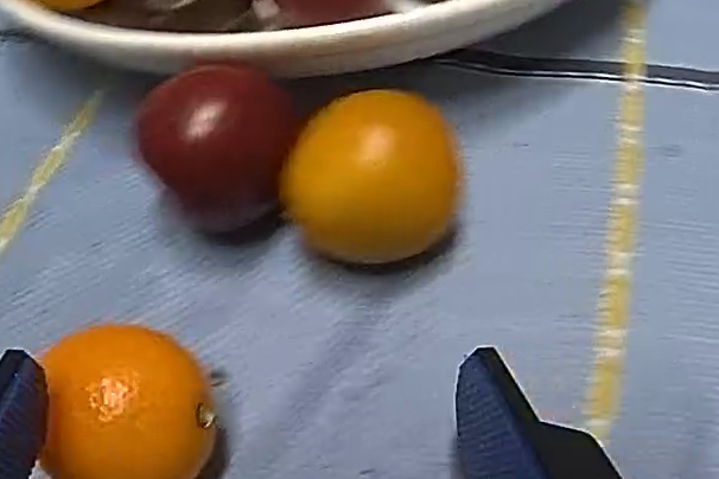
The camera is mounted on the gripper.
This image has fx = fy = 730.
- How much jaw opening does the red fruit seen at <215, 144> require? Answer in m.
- 0.035m
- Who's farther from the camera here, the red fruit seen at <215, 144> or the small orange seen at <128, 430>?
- The red fruit
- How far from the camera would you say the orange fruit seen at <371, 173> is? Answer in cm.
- 14.5cm
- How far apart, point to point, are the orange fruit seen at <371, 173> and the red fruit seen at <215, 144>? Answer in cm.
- 3.5cm
